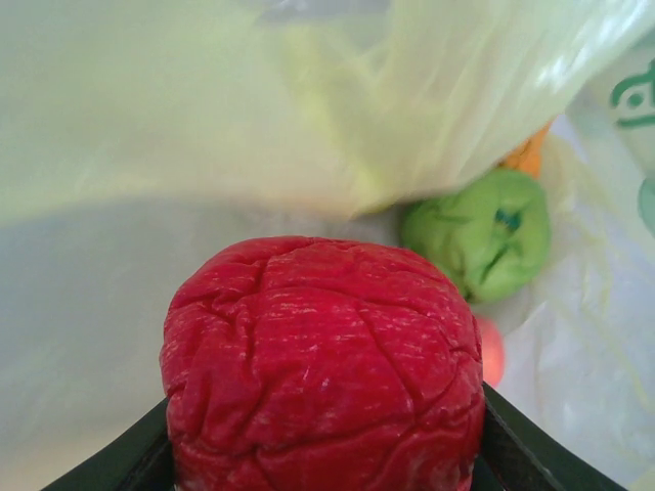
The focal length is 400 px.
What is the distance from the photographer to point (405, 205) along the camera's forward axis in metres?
0.234

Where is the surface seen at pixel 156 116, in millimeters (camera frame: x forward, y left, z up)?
(192, 82, 63)

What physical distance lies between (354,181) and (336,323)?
16.1cm

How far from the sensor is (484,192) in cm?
18.0

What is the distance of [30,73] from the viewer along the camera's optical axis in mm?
177

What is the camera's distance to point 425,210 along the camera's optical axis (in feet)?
0.621

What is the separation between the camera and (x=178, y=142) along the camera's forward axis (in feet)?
0.637

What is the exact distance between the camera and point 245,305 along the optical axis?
73 mm

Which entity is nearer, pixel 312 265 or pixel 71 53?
pixel 312 265

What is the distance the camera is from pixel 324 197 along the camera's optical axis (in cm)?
21.6

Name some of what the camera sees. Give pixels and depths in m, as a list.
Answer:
- red fruit [322, 358]: 0.066 m
- pinkish-red fruit [492, 350]: 0.190 m
- green fruit [476, 233]: 0.174 m

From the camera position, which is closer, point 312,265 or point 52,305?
point 312,265

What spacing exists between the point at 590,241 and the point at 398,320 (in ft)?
0.914

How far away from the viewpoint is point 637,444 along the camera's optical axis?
0.266m

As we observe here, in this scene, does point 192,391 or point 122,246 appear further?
point 122,246

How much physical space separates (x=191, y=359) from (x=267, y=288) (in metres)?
0.018

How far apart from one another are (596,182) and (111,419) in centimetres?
34.4

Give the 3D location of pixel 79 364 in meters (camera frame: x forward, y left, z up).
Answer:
(0.165, 0.103, -0.049)
